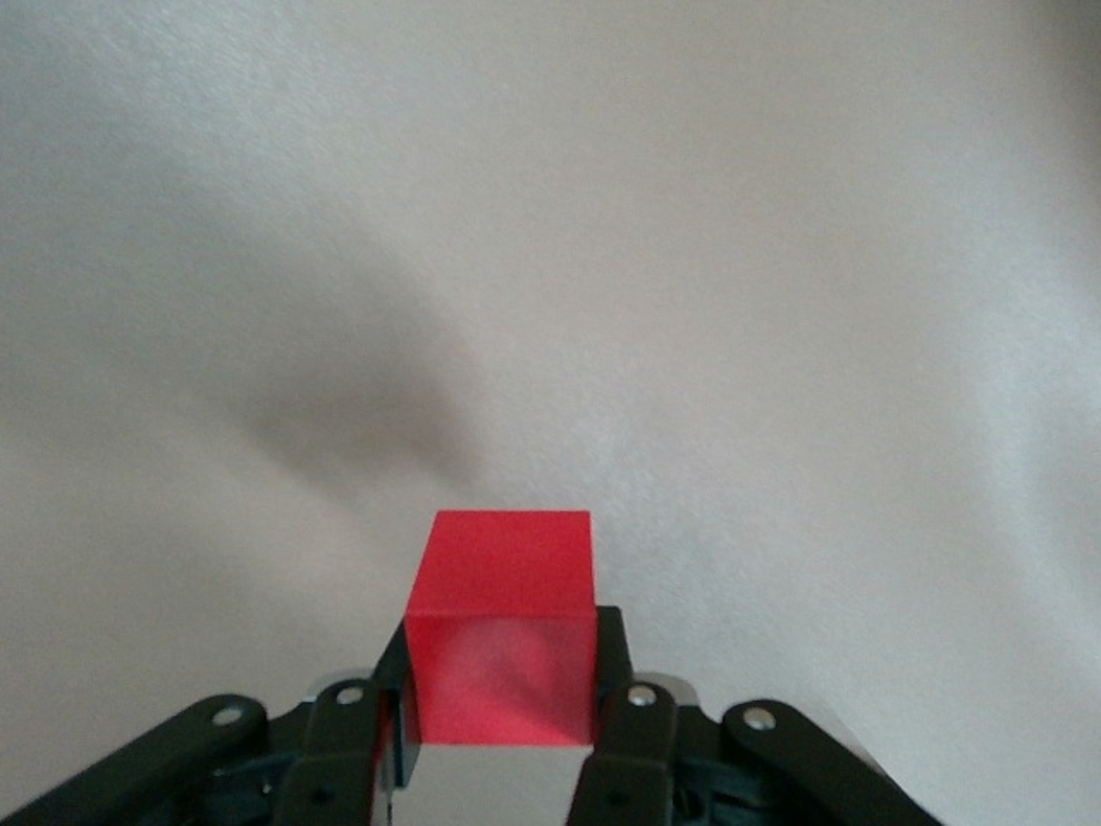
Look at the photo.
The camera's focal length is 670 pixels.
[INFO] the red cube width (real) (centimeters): 3.5
